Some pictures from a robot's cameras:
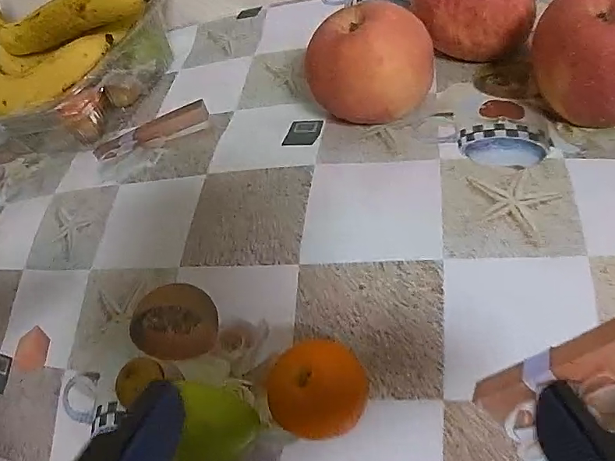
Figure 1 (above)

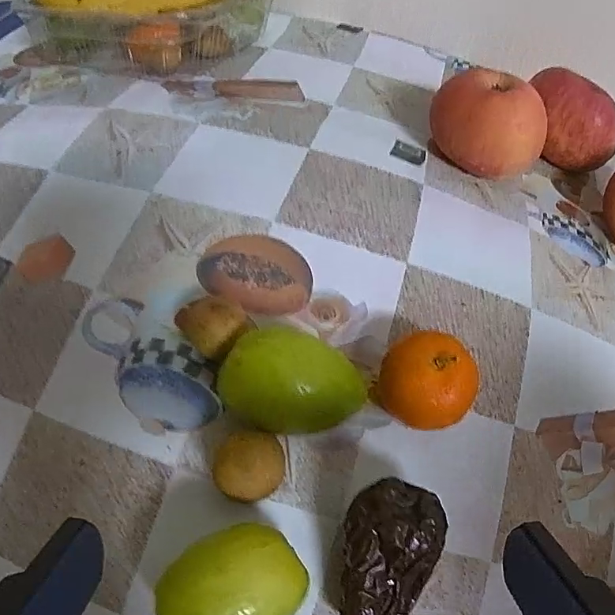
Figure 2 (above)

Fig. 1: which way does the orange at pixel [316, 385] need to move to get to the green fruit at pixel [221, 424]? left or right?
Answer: left
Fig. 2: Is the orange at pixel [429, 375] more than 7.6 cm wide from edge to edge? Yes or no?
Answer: No.
